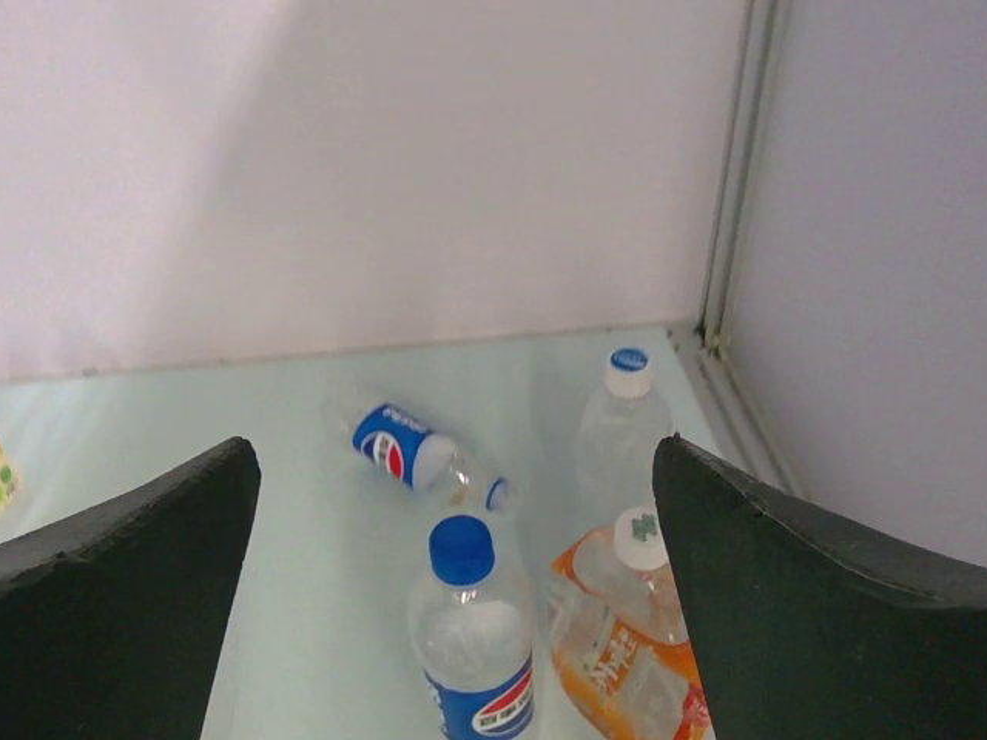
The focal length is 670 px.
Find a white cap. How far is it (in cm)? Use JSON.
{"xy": [629, 381], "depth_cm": 43.4}
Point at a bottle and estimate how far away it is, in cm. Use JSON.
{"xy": [471, 600], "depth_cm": 32.0}
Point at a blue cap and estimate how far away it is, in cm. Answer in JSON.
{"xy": [461, 551], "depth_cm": 31.1}
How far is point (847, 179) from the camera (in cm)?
53.9
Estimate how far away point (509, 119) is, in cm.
69.4
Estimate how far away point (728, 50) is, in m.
0.661
